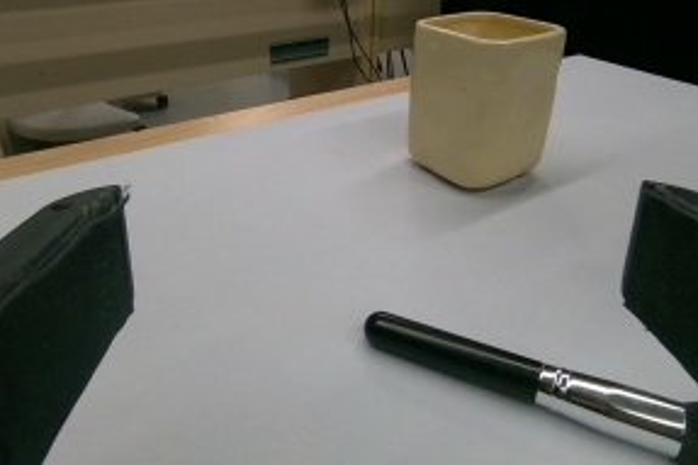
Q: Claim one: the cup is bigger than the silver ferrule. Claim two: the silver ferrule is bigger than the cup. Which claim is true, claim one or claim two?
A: claim one
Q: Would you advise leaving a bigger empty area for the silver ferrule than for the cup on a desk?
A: no
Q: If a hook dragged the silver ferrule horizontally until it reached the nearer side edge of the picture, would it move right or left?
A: right
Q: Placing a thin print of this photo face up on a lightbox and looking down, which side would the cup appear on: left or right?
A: right
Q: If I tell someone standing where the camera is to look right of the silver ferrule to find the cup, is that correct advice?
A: no
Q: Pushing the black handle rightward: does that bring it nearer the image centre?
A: no
